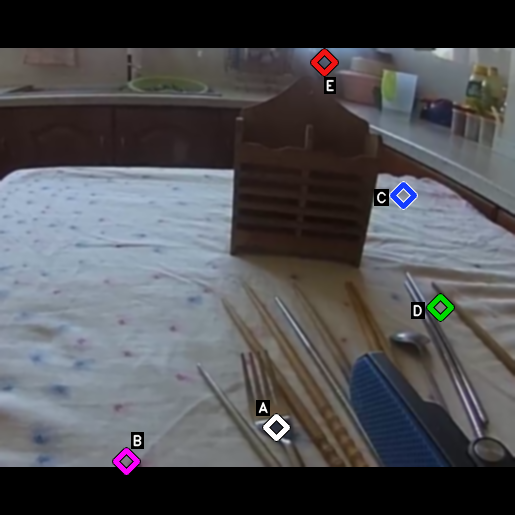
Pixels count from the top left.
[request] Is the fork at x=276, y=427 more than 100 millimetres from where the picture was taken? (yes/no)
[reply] yes
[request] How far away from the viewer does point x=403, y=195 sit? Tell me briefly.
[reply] Close to 735 millimetres.
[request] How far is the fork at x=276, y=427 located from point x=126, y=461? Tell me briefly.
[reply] It's about 90 millimetres.
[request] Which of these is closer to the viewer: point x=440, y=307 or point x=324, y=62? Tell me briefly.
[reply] Point x=440, y=307 is closest.
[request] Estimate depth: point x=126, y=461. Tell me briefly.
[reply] The depth is 211 millimetres.
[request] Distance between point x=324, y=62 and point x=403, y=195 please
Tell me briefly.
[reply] roughly 1289 millimetres
